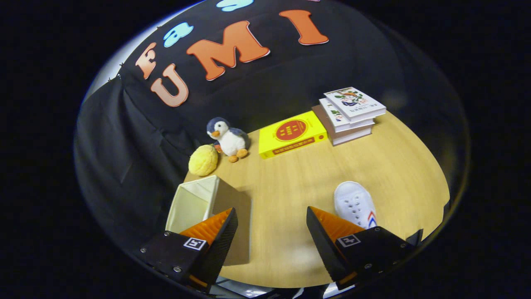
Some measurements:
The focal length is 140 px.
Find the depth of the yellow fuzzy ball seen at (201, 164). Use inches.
22.0 in
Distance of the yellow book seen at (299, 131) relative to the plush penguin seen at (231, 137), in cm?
28.1 cm
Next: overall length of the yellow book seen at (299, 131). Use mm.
263 mm
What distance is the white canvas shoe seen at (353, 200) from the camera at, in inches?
9.3 in
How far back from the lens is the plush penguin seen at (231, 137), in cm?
55.1 cm
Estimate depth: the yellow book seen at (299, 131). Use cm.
49.9 cm
